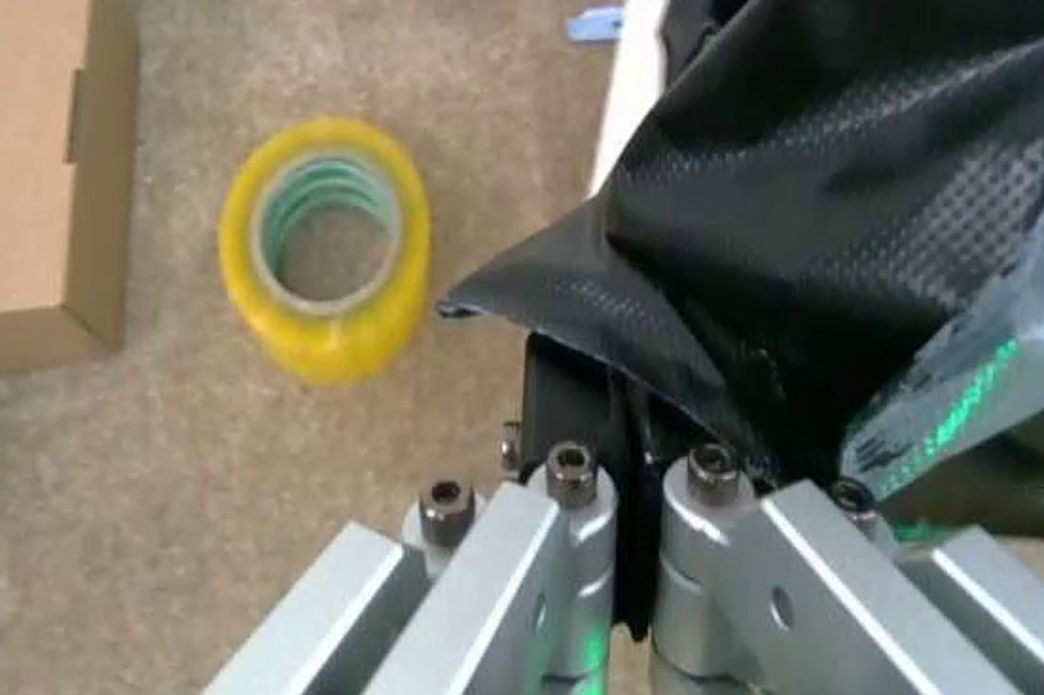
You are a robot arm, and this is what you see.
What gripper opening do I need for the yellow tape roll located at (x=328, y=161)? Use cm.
11.3 centimetres, roughly.

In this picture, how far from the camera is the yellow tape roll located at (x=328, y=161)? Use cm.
It's 35.8 centimetres away.

